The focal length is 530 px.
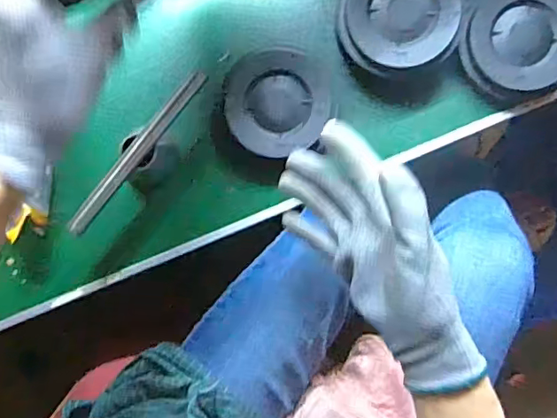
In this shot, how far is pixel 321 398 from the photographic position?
558 millimetres

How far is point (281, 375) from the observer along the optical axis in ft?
1.790

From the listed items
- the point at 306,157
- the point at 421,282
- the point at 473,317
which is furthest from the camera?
the point at 473,317

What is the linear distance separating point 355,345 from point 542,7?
0.394 meters

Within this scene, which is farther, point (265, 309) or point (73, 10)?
point (265, 309)

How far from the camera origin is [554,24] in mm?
545

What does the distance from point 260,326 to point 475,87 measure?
0.326 m

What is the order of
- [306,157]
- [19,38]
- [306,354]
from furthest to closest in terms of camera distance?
[306,354], [306,157], [19,38]

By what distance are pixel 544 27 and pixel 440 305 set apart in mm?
350

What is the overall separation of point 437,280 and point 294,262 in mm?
170

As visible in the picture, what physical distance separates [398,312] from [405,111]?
277mm

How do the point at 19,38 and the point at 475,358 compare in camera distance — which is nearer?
the point at 19,38

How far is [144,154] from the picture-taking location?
523 mm

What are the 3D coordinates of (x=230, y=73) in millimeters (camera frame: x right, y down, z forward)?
(-51, -144, 566)

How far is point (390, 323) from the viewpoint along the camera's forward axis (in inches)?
14.92

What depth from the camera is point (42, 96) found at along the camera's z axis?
31.0 cm

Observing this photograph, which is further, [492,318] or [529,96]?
[529,96]

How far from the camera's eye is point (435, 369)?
0.376 m

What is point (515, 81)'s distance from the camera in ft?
1.809

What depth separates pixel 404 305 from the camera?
36.0 centimetres

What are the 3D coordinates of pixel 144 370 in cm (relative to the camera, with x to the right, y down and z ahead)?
(-14.5, 17.5, 57.0)

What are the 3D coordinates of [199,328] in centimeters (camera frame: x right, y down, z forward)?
(-8.4, 12.7, 56.2)

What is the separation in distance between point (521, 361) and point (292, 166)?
4.452 feet
